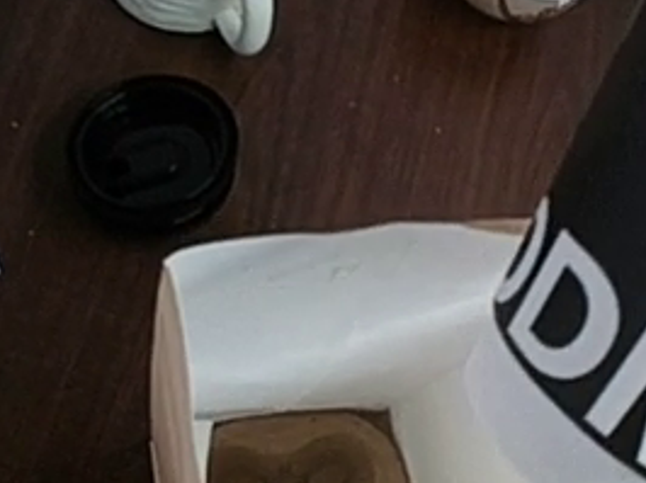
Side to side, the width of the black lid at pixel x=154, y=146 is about 8.5 cm.
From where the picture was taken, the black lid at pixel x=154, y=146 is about 42.6 cm away.
